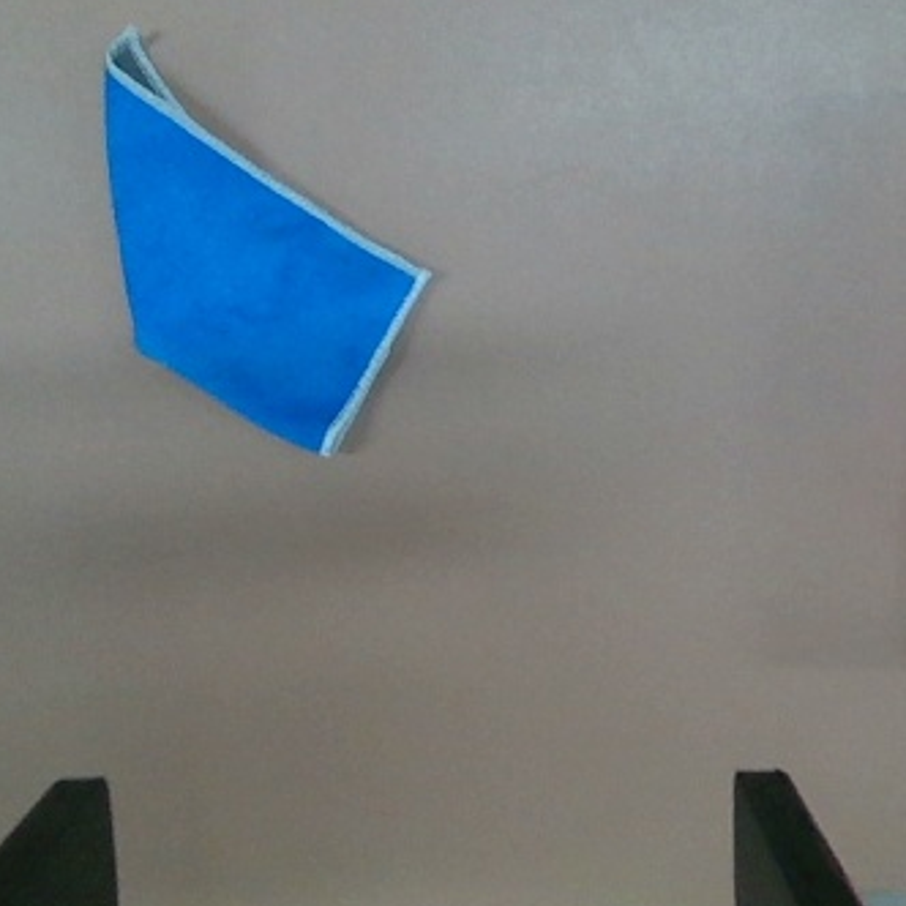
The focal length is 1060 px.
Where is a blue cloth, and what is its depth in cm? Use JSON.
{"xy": [276, 307], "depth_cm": 60.5}
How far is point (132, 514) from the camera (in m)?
0.64
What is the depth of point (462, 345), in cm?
61.4
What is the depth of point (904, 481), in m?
0.62
